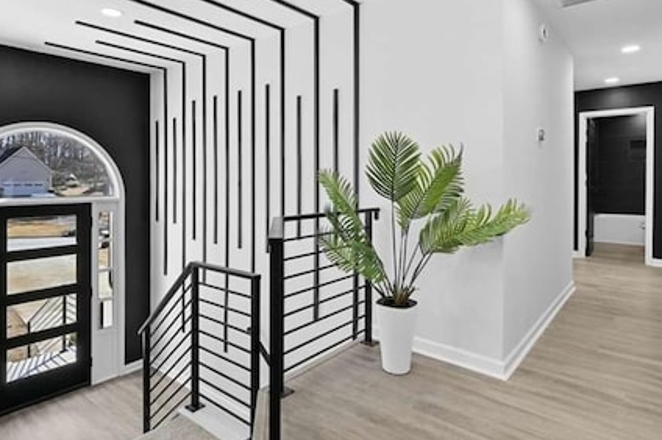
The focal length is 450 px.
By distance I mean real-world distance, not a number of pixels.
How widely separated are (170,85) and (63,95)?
127 cm

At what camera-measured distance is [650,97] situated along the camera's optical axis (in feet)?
22.3

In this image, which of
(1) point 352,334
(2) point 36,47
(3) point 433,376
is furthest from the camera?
(2) point 36,47

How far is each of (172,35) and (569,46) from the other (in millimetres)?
4160

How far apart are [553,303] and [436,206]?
7.12 feet

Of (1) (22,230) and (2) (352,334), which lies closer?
(2) (352,334)

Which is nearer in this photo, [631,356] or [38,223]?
[631,356]

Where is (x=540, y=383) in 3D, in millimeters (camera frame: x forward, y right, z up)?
(2883, 1301, -1007)

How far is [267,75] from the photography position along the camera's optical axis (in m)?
4.44

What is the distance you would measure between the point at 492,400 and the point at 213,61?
435cm

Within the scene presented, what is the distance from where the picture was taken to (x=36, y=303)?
5503mm

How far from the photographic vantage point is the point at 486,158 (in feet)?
9.88

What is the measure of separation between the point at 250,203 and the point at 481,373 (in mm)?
2755

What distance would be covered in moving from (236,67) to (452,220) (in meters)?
3.09

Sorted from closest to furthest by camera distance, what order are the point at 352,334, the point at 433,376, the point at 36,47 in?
the point at 433,376 < the point at 352,334 < the point at 36,47

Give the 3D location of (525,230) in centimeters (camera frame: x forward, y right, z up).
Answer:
(347, 147, -7)

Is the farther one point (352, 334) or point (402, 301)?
point (352, 334)

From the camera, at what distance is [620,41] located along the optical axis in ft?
15.4

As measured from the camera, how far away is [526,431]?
2.34m

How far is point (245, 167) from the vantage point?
4758 millimetres

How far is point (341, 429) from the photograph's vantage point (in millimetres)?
2331

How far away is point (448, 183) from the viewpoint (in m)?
2.77

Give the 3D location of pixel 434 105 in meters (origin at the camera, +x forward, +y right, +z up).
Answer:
(3.21, 0.74, 0.83)
